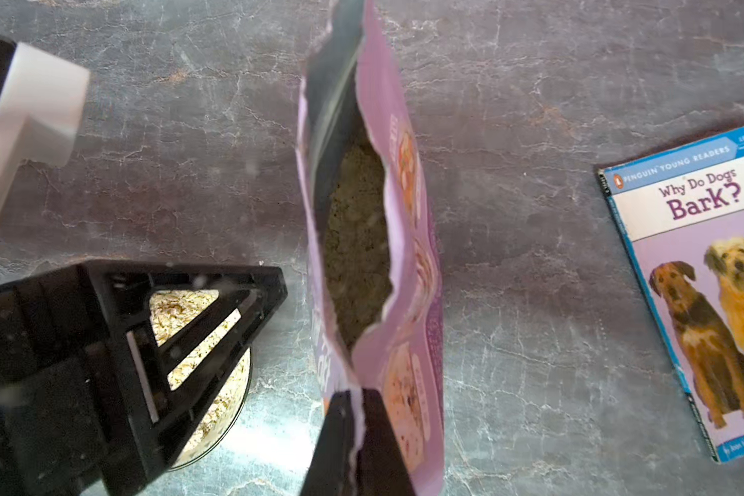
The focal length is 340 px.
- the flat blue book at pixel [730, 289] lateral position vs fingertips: Right 0.312m.
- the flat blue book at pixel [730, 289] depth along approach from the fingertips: 0.166m.
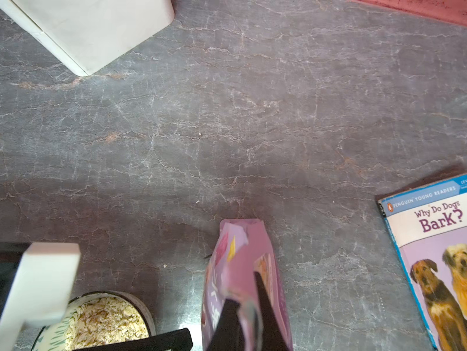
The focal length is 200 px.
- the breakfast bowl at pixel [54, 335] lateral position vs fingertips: Left 0.193m.
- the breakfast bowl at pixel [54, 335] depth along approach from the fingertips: 0.045m.
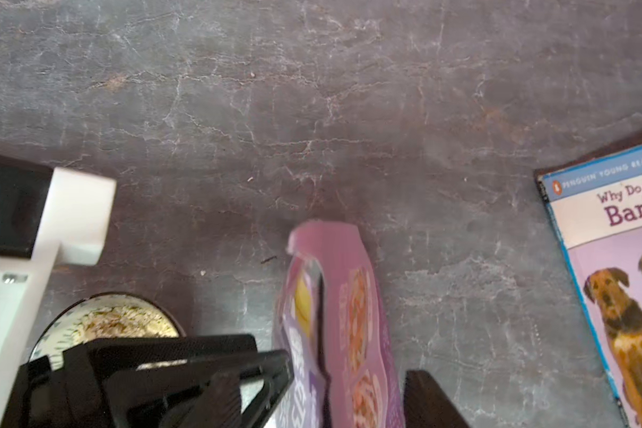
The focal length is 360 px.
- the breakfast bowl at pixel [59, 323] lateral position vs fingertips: Left 0.184m.
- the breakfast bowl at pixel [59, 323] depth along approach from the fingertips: 0.123m.
